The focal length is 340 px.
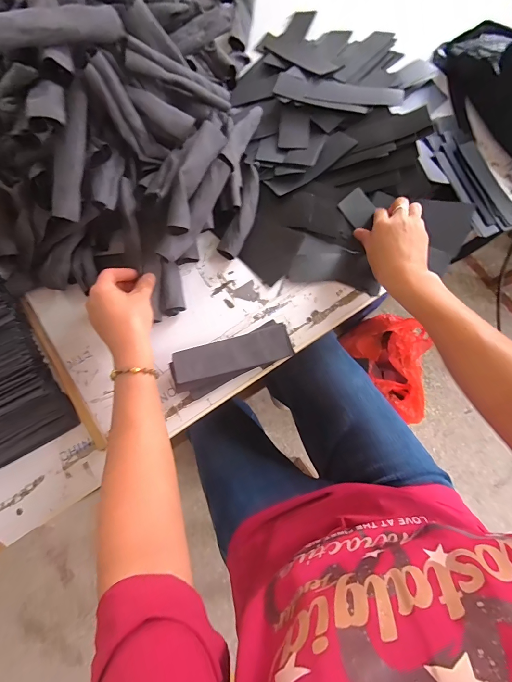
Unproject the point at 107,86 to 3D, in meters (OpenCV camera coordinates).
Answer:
(-0.157, -0.268, 0.356)

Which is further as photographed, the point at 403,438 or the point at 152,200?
the point at 403,438

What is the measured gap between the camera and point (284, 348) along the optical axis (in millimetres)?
451

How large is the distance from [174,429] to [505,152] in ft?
2.28

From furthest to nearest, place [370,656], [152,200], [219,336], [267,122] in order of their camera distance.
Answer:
[267,122] → [219,336] → [152,200] → [370,656]

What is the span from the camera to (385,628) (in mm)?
225

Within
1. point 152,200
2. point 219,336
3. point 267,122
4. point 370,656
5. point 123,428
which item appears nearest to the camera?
point 370,656

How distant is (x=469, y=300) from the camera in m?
1.36

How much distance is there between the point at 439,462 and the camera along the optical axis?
1213 millimetres

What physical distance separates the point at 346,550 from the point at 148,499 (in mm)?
199

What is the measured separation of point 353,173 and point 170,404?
1.420 feet

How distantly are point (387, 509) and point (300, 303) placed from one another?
0.930 feet

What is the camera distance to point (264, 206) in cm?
51.6

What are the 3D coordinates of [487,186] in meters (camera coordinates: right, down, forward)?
(0.372, -0.248, 0.542)

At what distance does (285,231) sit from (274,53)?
1.147ft

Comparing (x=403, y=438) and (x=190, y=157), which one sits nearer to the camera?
(x=190, y=157)

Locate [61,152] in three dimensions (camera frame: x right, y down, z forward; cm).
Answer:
(-21.3, -20.6, 36.9)

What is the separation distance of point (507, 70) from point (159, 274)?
0.64m

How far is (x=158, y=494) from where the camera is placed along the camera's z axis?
1.093 ft

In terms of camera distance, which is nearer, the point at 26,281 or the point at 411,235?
the point at 411,235

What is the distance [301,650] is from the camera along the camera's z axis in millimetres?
223

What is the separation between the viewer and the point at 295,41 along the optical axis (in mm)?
597

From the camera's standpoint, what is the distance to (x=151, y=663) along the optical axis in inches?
8.71
